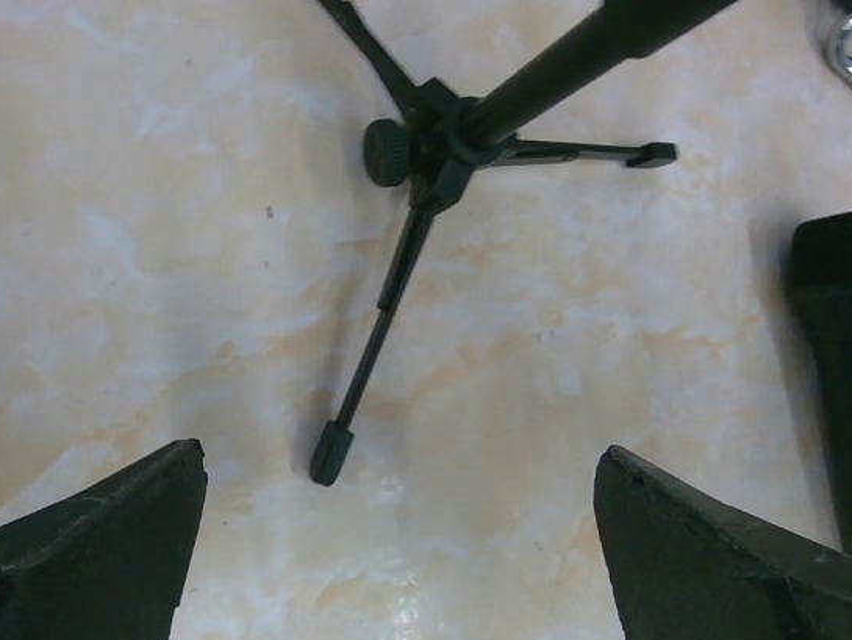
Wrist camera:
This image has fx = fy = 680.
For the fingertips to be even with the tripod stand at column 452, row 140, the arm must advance 11.7 cm.
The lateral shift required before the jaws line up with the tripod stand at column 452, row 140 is 1.9 cm right.
